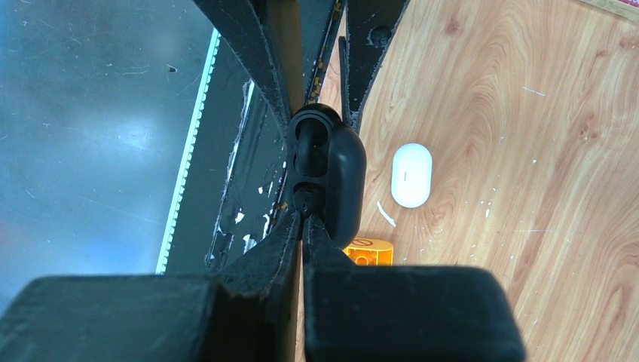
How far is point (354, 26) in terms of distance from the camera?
0.103 metres

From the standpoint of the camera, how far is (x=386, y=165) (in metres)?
0.357

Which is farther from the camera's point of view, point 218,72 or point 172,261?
point 172,261

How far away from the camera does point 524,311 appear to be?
0.345 meters

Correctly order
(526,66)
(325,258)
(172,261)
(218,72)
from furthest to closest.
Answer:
1. (172,261)
2. (218,72)
3. (526,66)
4. (325,258)

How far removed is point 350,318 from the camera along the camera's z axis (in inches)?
1.21

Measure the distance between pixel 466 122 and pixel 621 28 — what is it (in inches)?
6.29

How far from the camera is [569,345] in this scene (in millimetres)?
341

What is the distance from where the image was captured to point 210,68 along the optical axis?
1.248ft

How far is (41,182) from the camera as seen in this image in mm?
441

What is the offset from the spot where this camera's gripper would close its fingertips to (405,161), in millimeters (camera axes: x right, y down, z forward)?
(98, -36, 182)

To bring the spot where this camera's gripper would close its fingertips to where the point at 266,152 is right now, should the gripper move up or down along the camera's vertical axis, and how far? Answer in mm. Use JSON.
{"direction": "up", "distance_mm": 49}

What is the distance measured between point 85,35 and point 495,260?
56.0cm

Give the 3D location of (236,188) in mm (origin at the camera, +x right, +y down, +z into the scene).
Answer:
(-96, 12, 391)

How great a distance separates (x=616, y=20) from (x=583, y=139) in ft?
0.369

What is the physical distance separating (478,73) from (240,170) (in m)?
0.281

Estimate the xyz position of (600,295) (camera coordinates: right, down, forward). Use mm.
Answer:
(294, 120, 330)

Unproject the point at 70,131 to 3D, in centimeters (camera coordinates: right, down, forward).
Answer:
(-32.6, -6.3, 42.4)

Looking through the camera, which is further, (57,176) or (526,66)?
(57,176)

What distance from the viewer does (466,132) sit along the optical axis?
1.112 ft

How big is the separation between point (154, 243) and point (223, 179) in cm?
13.1

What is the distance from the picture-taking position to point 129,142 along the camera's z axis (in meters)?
0.410

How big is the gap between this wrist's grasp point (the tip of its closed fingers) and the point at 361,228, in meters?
0.230

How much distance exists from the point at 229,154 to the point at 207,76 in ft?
0.312

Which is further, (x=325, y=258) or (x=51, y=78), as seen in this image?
(x=51, y=78)

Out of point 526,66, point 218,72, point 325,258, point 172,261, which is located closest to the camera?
point 325,258

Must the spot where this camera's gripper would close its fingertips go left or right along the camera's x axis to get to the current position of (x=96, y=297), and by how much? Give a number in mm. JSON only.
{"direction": "left", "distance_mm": 16}
